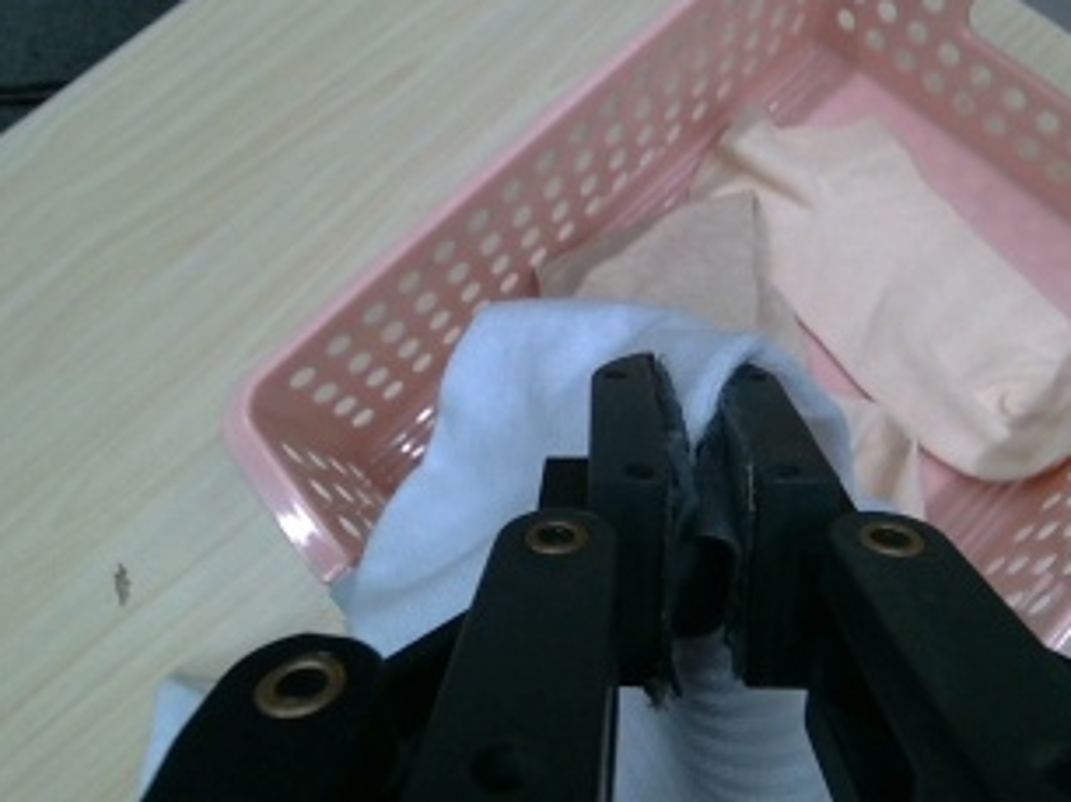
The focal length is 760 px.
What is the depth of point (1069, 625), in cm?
18.8
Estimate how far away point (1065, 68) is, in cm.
33.0
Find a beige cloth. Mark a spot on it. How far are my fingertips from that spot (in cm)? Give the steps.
Where the fingertips would meet: at (677, 432), depth ≈ 11.4 cm
Beige cloth: at (943, 334), depth ≈ 29.3 cm
Forward = object depth − fingertip depth = 29.3 − 11.4 = 17.9 cm
Right of the fingertips ≈ 11.8 cm
Down from the fingertips ≈ -2.6 cm
Straight-line distance = √(forward² + right² + down²) = √(17.9² + 11.8² + (-2.6)²) = 21.6 cm
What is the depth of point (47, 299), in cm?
33.3
